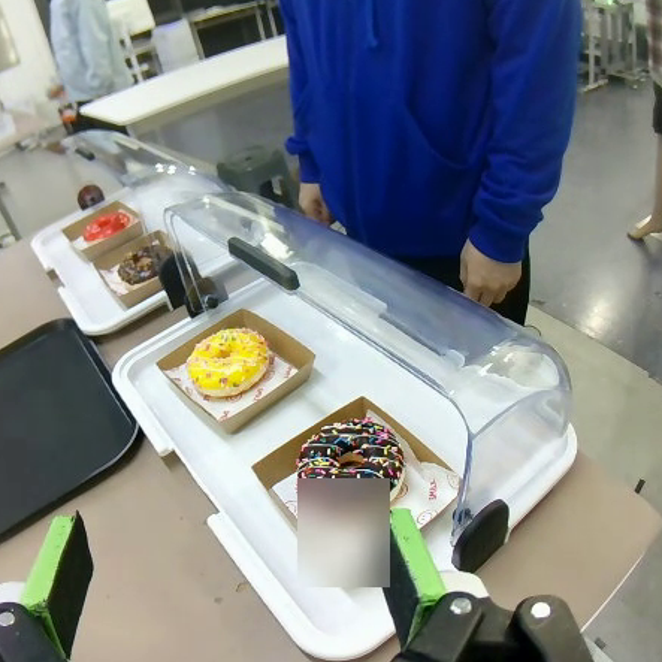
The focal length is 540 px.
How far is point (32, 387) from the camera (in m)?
0.691
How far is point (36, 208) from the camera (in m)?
3.470
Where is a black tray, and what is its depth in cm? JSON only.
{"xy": [29, 423], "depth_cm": 64.2}
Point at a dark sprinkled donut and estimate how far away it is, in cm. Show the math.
Pixel: (353, 447)
Edges: (302, 444), (404, 454)
Apparent size = √((404 - 302)² + (454 - 444)²) = 102 px
Actual size ≈ 9.1 cm
Depth = focal length × actual size / apparent size = 540 × 9.1 / 102 = 48.2 cm
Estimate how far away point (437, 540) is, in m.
0.402
